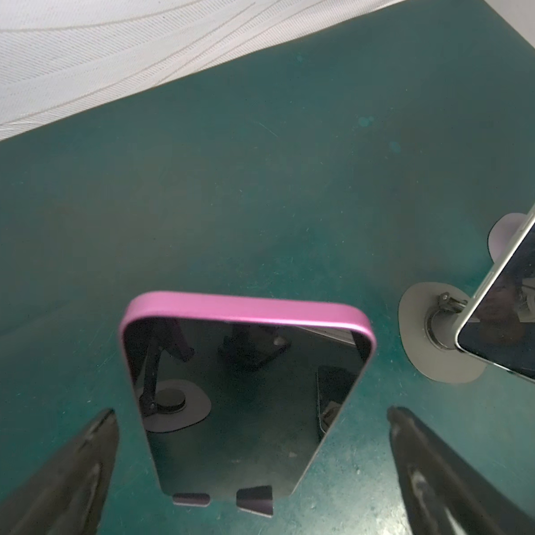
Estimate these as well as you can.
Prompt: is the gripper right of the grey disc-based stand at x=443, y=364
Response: No.

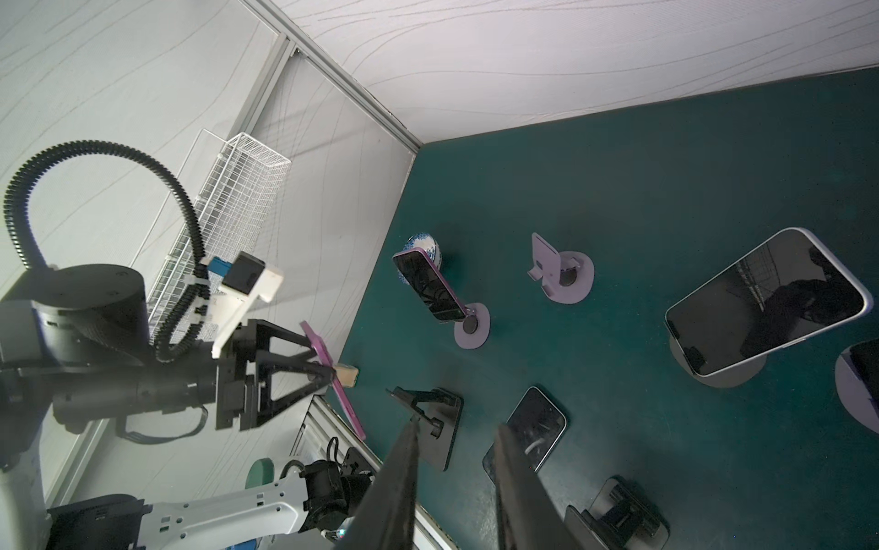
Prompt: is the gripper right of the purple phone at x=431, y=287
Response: Yes.

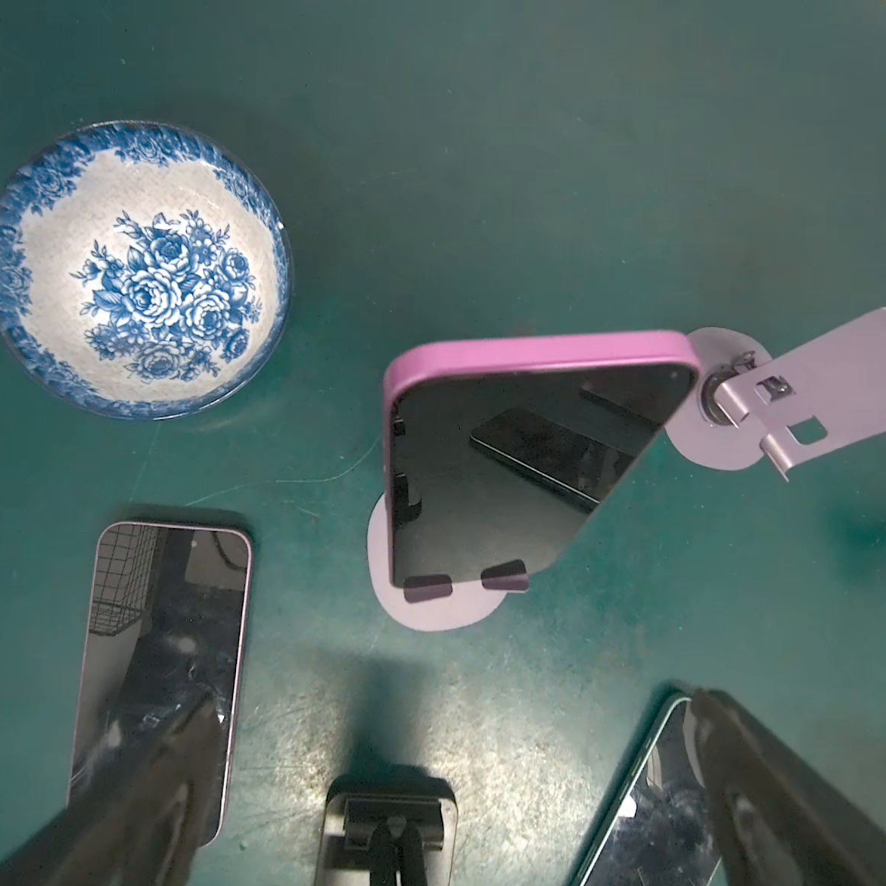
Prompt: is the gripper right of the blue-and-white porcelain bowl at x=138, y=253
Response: Yes.

